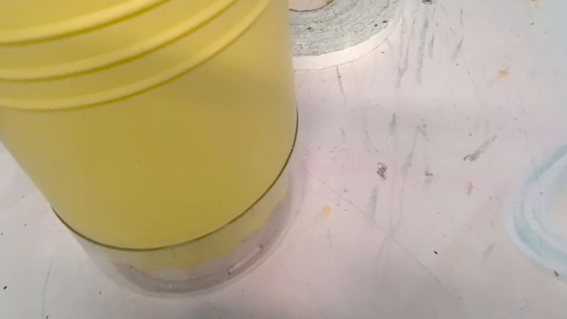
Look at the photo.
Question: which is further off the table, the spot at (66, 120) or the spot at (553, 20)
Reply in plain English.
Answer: The one that's higher is the spot at (66, 120).

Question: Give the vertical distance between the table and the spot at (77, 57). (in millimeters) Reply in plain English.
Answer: Relative to the table, the height of the spot at (77, 57) is 125 millimeters.

